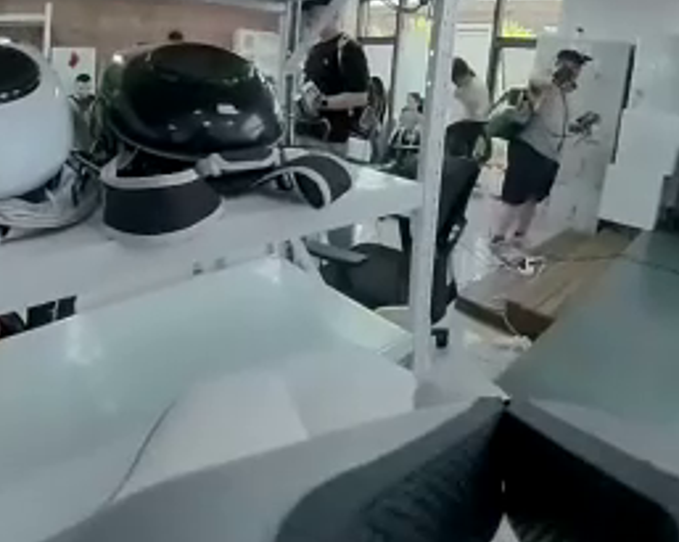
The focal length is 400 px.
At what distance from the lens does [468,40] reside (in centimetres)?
389.3

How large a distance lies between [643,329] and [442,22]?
5.097 feet

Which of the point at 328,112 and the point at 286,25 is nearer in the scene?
the point at 286,25

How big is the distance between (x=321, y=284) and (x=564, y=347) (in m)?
0.97

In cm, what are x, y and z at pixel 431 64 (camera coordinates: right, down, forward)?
(15.5, -39.0, 68.4)

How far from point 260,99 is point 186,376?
553mm

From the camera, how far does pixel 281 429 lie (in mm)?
604

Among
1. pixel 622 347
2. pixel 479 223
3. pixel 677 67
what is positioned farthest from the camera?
pixel 479 223

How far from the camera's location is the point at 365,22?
4.88 metres

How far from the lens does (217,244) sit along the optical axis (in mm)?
555

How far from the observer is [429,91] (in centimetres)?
70.4

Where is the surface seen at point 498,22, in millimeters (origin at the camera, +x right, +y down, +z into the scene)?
(1541, -2691, 3552)

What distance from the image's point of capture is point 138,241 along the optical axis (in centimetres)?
48.5

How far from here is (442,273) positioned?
1.49m

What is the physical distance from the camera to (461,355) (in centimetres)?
185.2

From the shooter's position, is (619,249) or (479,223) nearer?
(619,249)

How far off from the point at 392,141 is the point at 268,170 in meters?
3.17

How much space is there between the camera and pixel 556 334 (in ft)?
4.83

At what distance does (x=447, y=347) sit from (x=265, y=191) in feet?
4.89

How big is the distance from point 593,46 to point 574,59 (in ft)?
1.90

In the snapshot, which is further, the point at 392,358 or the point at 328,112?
the point at 328,112

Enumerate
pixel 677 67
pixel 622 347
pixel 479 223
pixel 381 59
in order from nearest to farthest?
pixel 622 347 < pixel 677 67 < pixel 479 223 < pixel 381 59

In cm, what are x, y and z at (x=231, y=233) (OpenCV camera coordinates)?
(-14.6, -4.7, 56.4)
